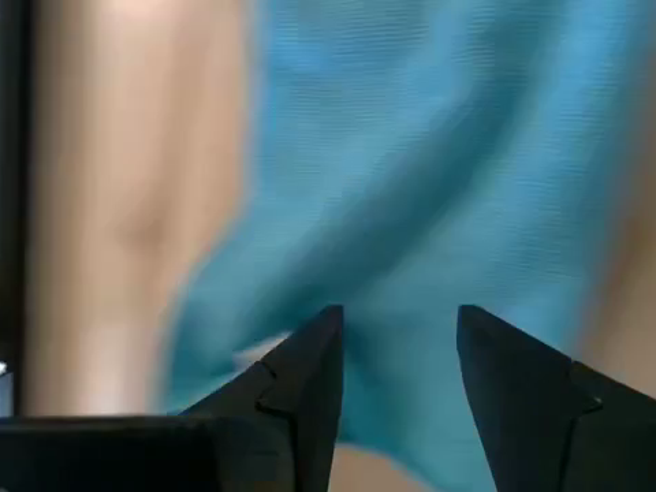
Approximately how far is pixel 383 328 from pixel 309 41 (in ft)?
0.365

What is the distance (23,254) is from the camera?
10.64 inches

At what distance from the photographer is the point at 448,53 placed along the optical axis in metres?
0.144

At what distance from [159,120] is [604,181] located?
0.615ft

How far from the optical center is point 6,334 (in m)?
0.277

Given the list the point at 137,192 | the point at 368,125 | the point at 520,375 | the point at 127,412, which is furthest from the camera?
the point at 127,412

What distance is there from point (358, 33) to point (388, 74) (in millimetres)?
19

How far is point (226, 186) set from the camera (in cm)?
20.2

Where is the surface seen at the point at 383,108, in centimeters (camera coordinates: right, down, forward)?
(2.0, -4.9, 15.6)

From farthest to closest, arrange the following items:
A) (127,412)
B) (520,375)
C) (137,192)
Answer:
(127,412) > (137,192) > (520,375)

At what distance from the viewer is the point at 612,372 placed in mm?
142

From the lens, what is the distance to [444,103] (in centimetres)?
14.4

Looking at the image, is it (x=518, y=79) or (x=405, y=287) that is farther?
(x=405, y=287)

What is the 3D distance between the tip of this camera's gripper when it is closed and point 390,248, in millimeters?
56

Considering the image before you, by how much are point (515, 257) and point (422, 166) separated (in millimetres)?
44

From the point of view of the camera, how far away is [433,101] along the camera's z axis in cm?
14.6

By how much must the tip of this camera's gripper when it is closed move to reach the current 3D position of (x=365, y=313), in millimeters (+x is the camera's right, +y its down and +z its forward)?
(-5, 6, 61)

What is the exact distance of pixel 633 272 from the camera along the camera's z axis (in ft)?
0.441

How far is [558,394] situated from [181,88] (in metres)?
0.196

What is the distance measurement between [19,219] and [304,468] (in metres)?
0.265

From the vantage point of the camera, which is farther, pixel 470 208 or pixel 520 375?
pixel 470 208

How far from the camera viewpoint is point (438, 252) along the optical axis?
0.512 ft

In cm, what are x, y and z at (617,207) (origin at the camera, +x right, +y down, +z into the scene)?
(9.2, -1.2, 13.3)

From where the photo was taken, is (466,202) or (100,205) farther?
(100,205)

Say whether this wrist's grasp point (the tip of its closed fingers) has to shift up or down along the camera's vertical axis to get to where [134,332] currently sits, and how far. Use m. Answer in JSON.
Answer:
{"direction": "down", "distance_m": 0.026}

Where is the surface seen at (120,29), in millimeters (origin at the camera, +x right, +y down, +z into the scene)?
(-95, -100, 214)

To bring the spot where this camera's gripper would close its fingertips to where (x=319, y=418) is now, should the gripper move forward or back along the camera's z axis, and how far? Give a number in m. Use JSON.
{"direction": "back", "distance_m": 0.035}
